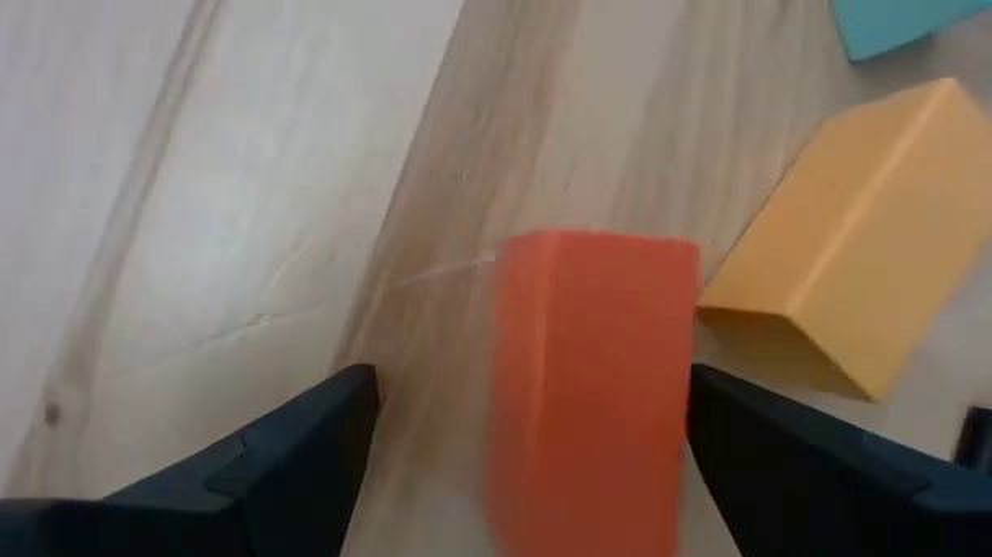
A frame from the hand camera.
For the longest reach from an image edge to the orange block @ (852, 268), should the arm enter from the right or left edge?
left

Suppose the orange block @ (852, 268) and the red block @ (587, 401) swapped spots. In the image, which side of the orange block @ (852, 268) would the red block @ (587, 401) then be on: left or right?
right

